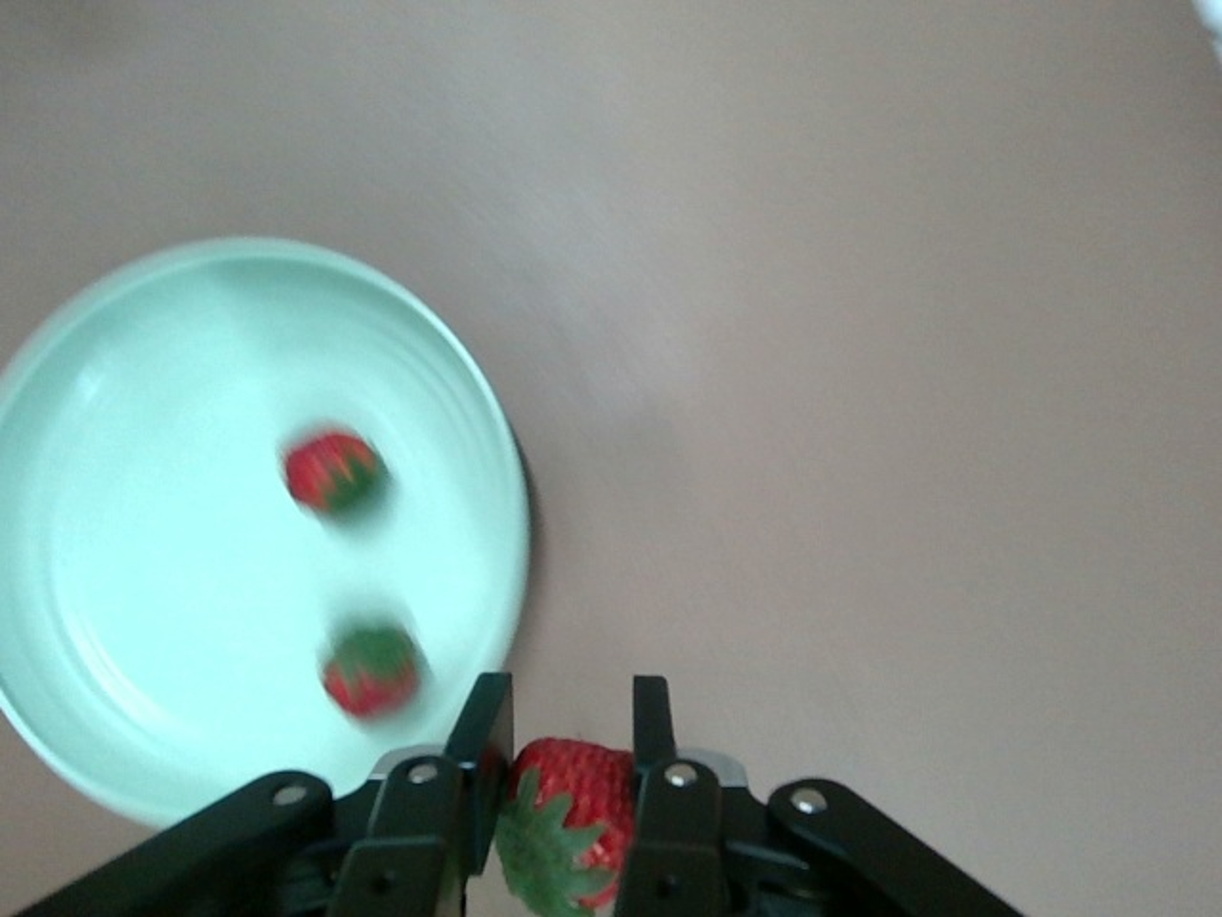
Prompt: the strawberry near (371, 673) how wide
A: 3 cm
B: 5 cm
Response: A

